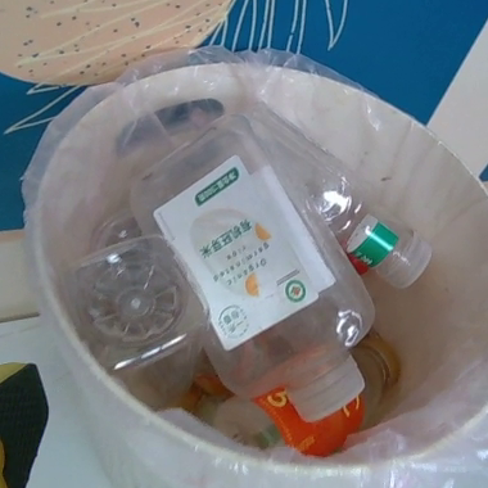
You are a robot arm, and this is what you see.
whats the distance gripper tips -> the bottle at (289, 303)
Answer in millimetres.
170 millimetres away.
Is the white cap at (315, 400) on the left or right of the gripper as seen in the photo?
I'm going with right.
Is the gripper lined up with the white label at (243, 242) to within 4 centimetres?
No.
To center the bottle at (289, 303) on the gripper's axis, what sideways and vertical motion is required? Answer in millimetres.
The gripper should go 1 millimetre left and 91 millimetres down.
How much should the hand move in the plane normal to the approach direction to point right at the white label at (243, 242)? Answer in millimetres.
You'd move 25 millimetres left and 64 millimetres down.
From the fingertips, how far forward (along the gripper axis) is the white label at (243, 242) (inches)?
Approx. 6 inches.
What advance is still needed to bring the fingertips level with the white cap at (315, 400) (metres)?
The white cap at (315, 400): 0.12 metres.
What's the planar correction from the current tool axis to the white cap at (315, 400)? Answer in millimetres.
Shift 13 millimetres right and 136 millimetres down.
